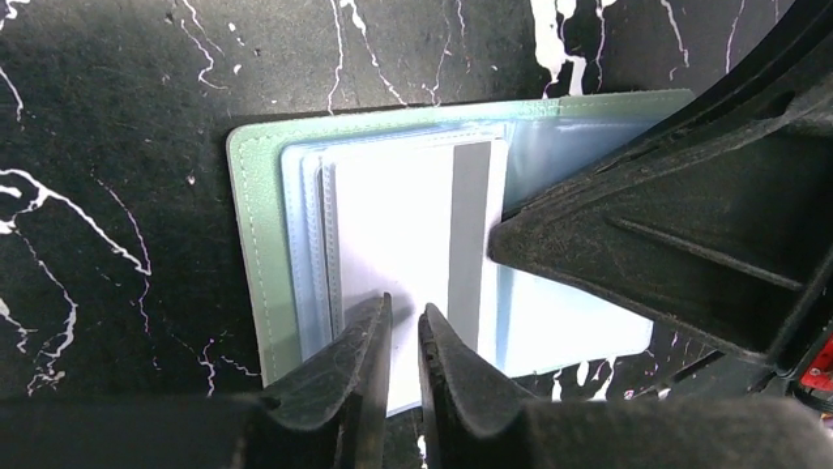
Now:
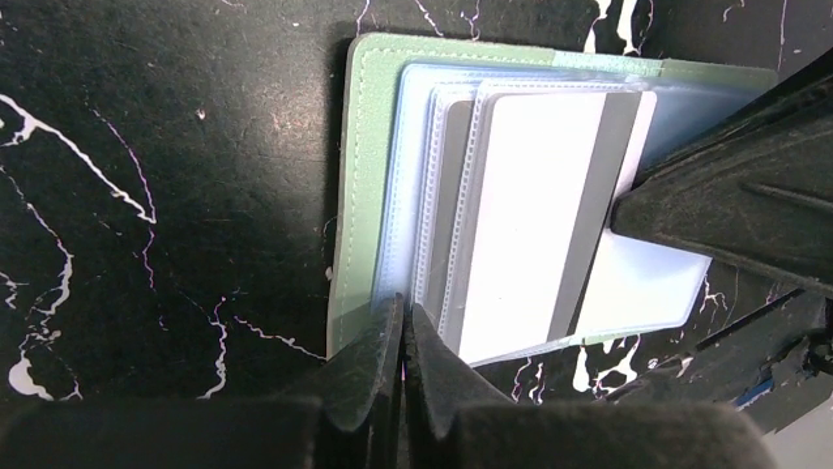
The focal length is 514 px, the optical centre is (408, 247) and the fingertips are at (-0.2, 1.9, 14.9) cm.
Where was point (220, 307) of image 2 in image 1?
[208, 348]
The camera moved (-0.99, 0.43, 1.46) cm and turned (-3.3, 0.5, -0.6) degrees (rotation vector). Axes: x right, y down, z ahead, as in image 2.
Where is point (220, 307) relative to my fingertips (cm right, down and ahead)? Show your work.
Same point in image 1: (208, 348)
Lens distortion: small
With the camera's turn undone = (208, 348) rotated by (3.3, -0.5, 0.6) degrees = (204, 316)
Disparity in x = 204 - 220 = -16 px
Pixels from centre = 204 - 408 = -204 px
Depth = (focal length * move right - pixels from centre * move ahead) / disparity = (514 * (-0.99) - (-204) * 1.46) / (-16) = (-508.86 - (-297.84)) / (-16) = -211.02 / (-16) = 13.2 cm
Right of the camera = (x - centre x) * depth / focal length = (220 - 408) * 13.2 / 514 = -4.8 cm
Down from the camera = (y - centre y) * depth / focal length = (307 - 247) * 13.2 / 514 = 1.5 cm
Offset = (right, down, depth) - fingertips = (-4.8, 1.5, 13.2) - (-0.2, 1.9, 14.9) = (-4.6, -0.4, -1.7) cm
Between the fingers? maybe
